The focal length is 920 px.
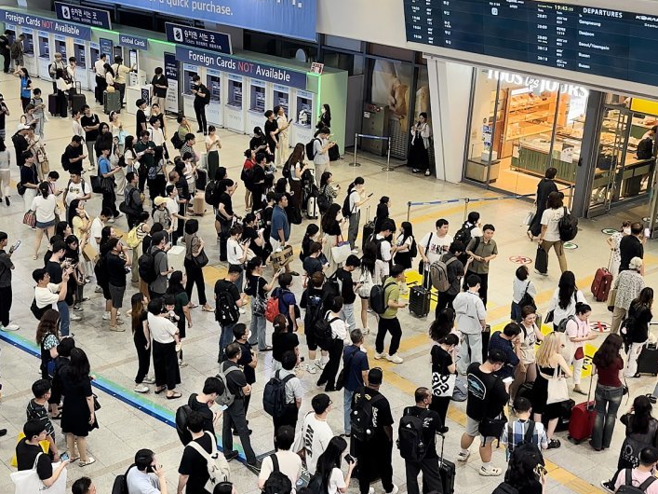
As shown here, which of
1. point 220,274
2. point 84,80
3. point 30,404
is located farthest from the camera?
point 84,80

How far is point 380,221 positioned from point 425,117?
7335 millimetres

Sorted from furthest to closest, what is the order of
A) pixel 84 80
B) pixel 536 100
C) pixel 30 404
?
pixel 84 80 > pixel 536 100 > pixel 30 404

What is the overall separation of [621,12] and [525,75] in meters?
2.60

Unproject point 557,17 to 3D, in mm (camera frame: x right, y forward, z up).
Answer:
(3815, 15547, 3843)

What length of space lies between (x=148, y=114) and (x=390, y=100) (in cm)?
699

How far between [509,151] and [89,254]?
9939 millimetres

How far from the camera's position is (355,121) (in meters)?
21.8

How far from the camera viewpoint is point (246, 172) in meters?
15.8

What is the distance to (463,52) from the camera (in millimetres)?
17475

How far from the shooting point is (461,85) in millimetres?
18812

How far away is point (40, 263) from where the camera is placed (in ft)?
48.5

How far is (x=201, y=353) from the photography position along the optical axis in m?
12.1

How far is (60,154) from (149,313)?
12210 millimetres

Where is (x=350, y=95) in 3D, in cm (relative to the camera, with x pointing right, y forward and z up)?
(49, 2147, 352)

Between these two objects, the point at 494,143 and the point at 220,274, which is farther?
the point at 494,143

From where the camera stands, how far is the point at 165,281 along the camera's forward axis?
1159 cm

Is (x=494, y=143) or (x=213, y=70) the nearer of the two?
(x=494, y=143)

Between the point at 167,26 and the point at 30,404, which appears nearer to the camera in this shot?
the point at 30,404

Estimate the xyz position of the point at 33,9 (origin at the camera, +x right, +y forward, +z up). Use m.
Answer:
(-9.49, 29.40, 7.62)

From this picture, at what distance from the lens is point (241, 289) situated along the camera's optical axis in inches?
526

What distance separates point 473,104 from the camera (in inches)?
751

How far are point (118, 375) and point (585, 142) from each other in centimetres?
1020
